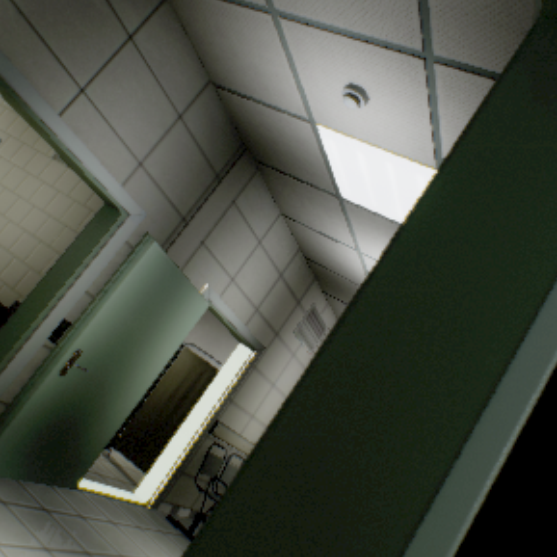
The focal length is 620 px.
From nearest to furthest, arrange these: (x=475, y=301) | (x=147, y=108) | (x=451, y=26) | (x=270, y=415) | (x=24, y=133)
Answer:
(x=475, y=301) → (x=451, y=26) → (x=147, y=108) → (x=24, y=133) → (x=270, y=415)

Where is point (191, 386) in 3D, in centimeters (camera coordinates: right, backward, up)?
(-112, -813, -138)

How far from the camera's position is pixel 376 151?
413 centimetres

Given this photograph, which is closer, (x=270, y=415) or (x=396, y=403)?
(x=396, y=403)

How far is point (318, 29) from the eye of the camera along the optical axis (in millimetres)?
3347

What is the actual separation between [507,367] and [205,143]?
4623mm

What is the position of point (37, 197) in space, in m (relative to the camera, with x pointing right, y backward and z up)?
(-2.37, -6.05, 0.81)

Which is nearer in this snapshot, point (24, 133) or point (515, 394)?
point (515, 394)

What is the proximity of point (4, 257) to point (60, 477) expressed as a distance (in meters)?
2.08

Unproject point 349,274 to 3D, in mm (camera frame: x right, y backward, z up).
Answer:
(802, -6874, 60)

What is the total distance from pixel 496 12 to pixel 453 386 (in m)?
2.32

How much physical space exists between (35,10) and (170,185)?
1806mm

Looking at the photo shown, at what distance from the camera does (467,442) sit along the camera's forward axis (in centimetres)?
62

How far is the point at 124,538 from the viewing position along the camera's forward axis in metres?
5.39

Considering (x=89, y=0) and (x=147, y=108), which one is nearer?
(x=89, y=0)

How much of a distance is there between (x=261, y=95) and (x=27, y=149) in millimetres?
3174

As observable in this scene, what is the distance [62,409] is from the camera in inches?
190

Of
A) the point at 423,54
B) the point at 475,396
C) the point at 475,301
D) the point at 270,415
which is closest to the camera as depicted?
the point at 475,396

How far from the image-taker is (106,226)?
4643 millimetres

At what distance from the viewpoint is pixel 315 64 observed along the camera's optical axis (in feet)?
12.0

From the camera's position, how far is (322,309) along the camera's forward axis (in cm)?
859

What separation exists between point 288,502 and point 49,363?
4173 millimetres

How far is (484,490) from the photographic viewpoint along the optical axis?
23.8 inches
